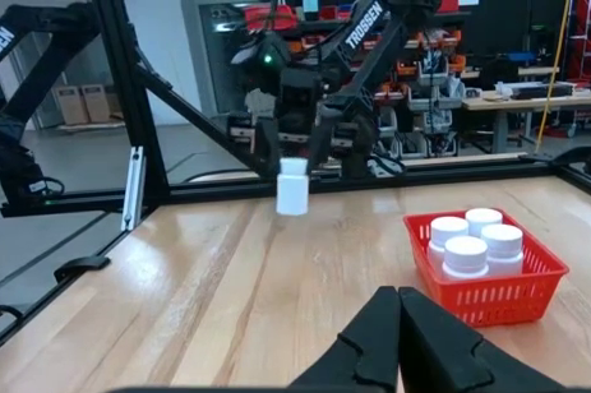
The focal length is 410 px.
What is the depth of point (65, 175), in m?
3.44
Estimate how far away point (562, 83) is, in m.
2.18
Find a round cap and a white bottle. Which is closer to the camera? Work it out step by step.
Round cap: at (449, 227), depth ≈ 39.2 cm
White bottle: at (463, 257), depth ≈ 34.7 cm
Depths: 34.7 < 39.2
Closer to the camera: white bottle
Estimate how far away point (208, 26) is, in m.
4.67
